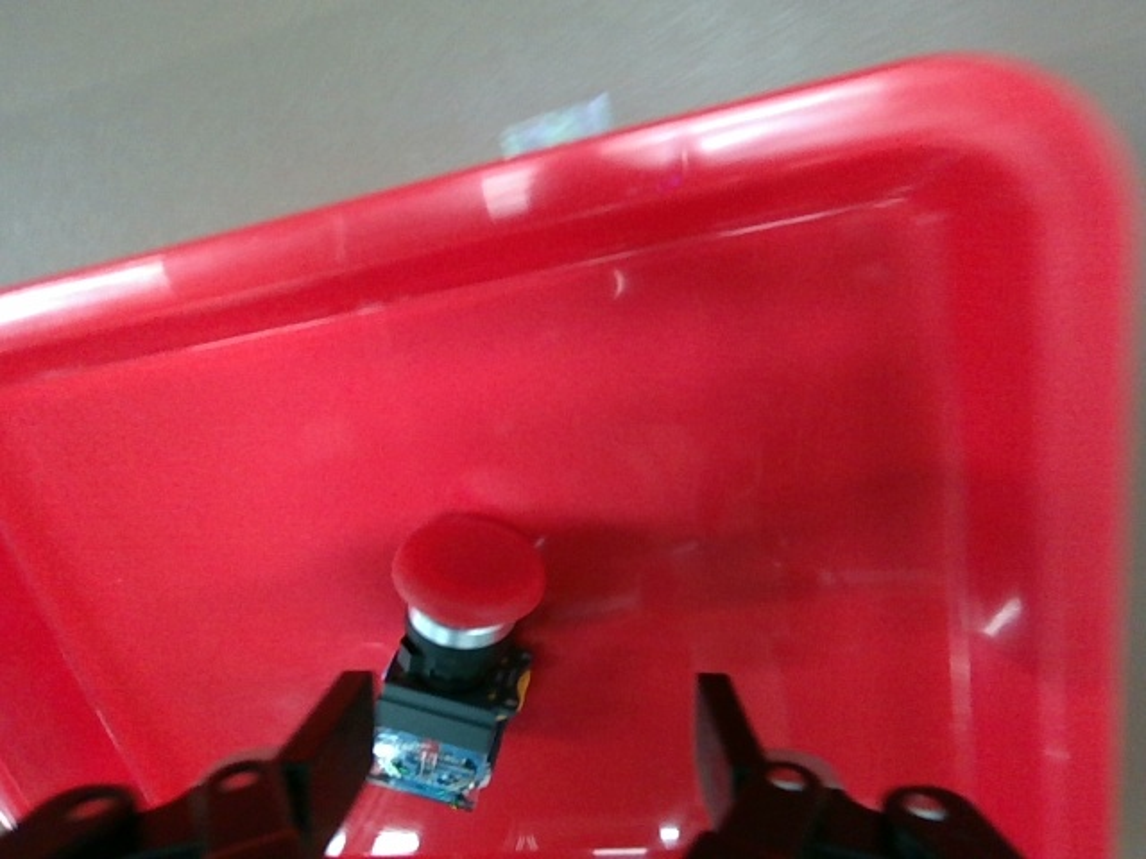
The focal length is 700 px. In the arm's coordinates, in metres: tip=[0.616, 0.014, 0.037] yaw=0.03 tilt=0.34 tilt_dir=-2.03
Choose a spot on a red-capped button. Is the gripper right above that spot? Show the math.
Red-capped button: pixel (457, 654)
Going straight down, the gripper lands at: (563, 606)
Offset right in the picture: about -0.020 m
Offset up in the picture: about 0.008 m, ignoring height (the point only appears below the landing spot because of the viewpoint)
Picture right, in the arm's axes = (cos(yaw), sin(yaw)) = (cos(0.03), sin(0.03)) = (1.000, 0.030)
Picture up, in the arm's axes = (-sin(yaw), cos(yaw)) = (-0.030, 1.000)
Move = offset right * picture right + offset up * picture up = -0.020 * (1.000, 0.030) + 0.008 * (-0.030, 1.000) = (-0.020, 0.007) m
Target = tip + move = (0.616, 0.014) + (-0.020, 0.007) = (0.596, 0.021) m
Distance to move = sqrt((-0.020)^2 + 0.007^2) = 0.021 m
Lined up (within 0.02 m)? 0.021 >= 0.02, so no
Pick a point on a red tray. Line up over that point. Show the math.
Red tray: pixel (840, 448)
Going straight down, the gripper lands at: (563, 606)
Offset right in the picture: about 0.071 m
Offset up in the picture: about 0.052 m
Picture right, in the arm's axes = (cos(yaw), sin(yaw)) = (cos(0.03), sin(0.03)) = (1.000, 0.030)
Picture up, in the arm's axes = (-sin(yaw), cos(yaw)) = (-0.030, 1.000)
Move = offset right * picture right + offset up * picture up = 0.071 * (1.000, 0.030) + 0.052 * (-0.030, 1.000) = (0.069, 0.054) m
Target = tip + move = (0.616, 0.014) + (0.069, 0.054) = (0.685, 0.068) m
Distance to move = sqrt(0.069^2 + 0.054^2) = 0.088 m
Lined up before moving (within 0.02 m)? 0.088 >= 0.02, so no
